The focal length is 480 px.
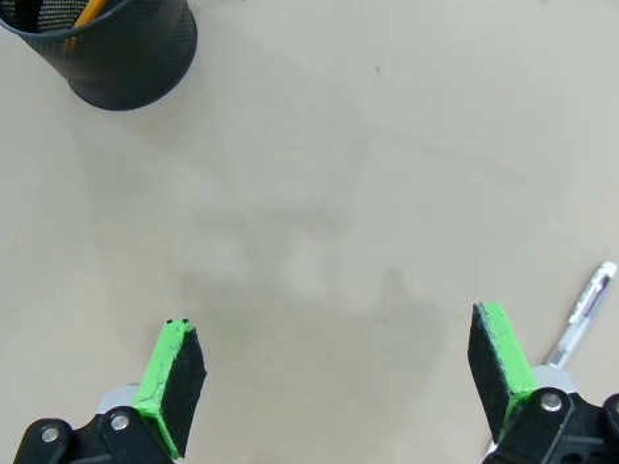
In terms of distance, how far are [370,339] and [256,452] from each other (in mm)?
88

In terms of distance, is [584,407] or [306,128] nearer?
[584,407]

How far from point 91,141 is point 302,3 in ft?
0.465

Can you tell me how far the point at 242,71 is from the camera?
24.9 centimetres

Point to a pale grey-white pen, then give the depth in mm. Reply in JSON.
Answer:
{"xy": [580, 314], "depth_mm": 261}

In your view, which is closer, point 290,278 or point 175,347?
point 175,347

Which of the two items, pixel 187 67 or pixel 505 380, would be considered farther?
pixel 187 67

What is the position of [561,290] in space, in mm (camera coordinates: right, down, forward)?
(152, 37, 261)

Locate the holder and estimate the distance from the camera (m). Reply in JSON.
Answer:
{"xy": [108, 15], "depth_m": 0.150}

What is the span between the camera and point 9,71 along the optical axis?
235 millimetres

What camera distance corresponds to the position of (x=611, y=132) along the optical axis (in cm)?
27.1

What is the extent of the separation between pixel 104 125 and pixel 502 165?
225 millimetres

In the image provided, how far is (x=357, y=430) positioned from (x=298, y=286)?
8.6 centimetres

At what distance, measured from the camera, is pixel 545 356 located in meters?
0.258

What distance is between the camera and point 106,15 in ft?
0.491

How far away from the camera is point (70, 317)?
0.764 feet

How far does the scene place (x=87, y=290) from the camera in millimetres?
235

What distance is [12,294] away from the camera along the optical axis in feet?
0.754

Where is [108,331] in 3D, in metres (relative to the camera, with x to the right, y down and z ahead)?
(-0.106, 0.053, 0.235)
